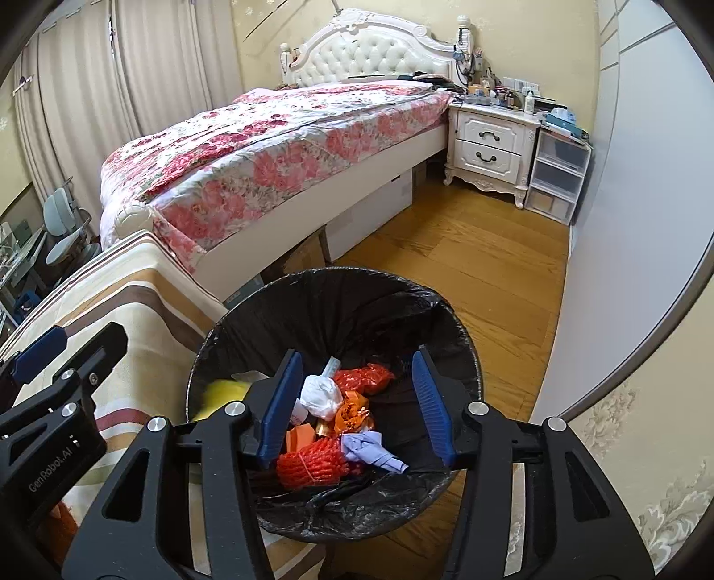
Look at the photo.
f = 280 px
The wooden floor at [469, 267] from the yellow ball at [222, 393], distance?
106.4 cm.
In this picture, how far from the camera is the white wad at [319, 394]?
29.0 cm.
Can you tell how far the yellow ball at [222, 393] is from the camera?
22.9 cm.
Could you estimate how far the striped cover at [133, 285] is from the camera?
22.6 cm.
